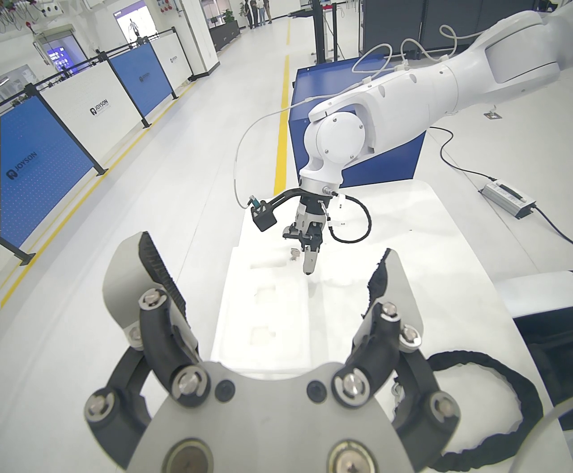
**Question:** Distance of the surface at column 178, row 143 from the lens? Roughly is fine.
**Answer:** 288 cm

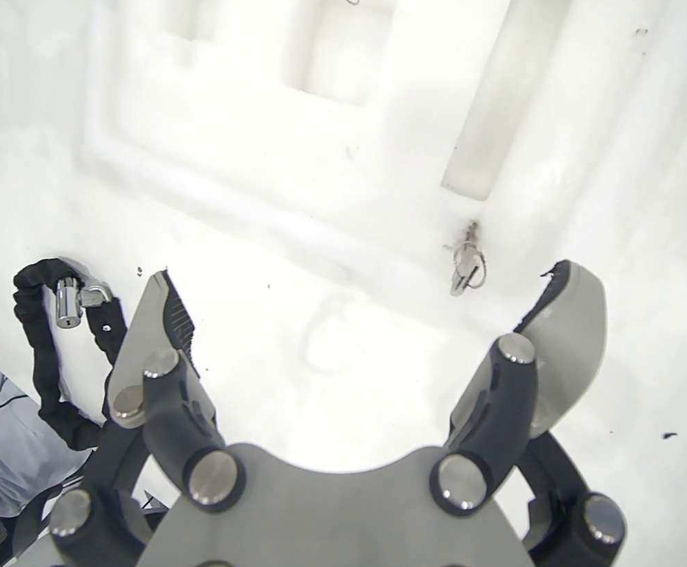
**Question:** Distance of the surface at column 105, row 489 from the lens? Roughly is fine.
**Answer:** 8 cm

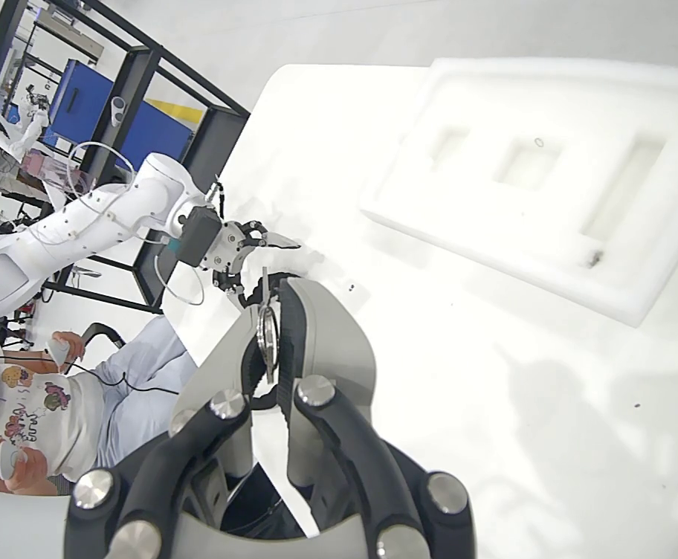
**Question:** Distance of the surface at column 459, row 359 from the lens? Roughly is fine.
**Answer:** 39 cm

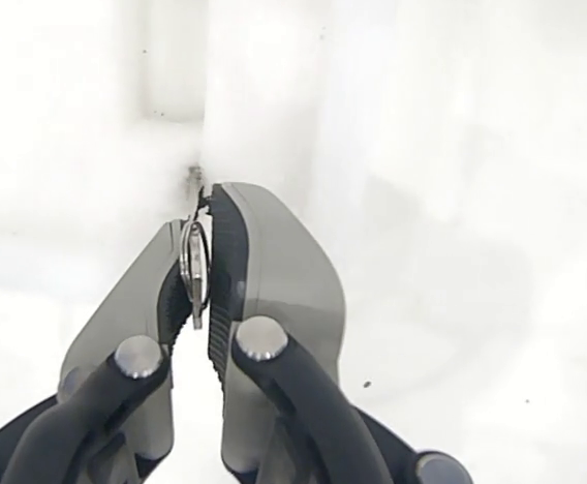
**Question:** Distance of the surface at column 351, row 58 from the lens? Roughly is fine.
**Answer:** 15 cm

